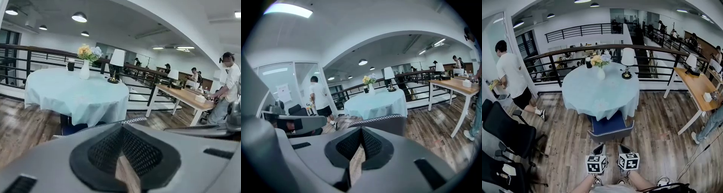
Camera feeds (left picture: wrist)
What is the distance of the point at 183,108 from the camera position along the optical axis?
295.2 centimetres

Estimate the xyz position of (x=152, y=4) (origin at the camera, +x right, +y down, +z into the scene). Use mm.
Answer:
(656, -1817, 1207)

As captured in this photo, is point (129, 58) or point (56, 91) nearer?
point (56, 91)

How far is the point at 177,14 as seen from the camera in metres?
1.46

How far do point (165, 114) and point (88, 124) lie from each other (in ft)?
7.25

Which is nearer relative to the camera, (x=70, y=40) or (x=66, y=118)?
(x=66, y=118)

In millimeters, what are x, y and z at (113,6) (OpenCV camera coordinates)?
(-289, -3642, 2619)

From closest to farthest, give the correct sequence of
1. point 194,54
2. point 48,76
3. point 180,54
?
point 48,76, point 194,54, point 180,54

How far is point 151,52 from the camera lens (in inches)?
227.51

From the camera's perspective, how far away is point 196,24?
176.9 centimetres

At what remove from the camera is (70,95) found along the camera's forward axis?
516 millimetres

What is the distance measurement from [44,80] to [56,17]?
223.51 inches

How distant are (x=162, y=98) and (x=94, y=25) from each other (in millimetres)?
5431

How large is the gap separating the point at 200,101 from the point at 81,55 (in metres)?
1.64

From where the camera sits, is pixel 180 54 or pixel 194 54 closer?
pixel 194 54

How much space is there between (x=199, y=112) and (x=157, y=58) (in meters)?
6.13

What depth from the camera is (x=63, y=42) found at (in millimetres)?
4316

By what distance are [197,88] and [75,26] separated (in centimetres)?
669.8

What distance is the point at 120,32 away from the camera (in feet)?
16.14

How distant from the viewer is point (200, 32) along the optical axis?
1944mm

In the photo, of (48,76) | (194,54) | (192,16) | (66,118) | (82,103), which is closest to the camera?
(82,103)

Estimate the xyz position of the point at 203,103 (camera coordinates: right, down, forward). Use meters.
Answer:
(1.193, 0.148, 1.070)

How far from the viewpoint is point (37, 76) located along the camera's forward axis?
60.9cm
